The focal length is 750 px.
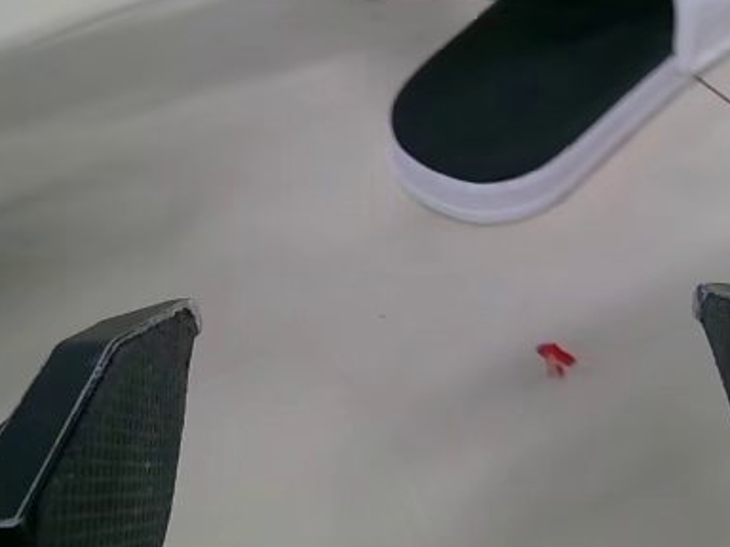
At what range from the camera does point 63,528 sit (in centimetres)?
6.4

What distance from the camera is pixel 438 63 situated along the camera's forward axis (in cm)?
30.7

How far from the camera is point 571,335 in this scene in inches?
9.88

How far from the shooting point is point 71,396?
0.232ft

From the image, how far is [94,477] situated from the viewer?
0.070 meters

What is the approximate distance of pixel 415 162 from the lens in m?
0.282

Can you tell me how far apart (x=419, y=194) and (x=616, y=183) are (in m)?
0.079

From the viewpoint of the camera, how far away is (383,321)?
26.7cm

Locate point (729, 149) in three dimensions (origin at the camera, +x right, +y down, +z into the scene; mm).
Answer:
(148, -50, 294)

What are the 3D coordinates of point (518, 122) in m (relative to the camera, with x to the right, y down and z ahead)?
(0.059, -0.058, 0.283)

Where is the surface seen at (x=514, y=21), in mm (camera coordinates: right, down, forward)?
(64, -108, 315)

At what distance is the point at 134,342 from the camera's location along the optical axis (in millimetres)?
81

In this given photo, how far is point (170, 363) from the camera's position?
0.310ft
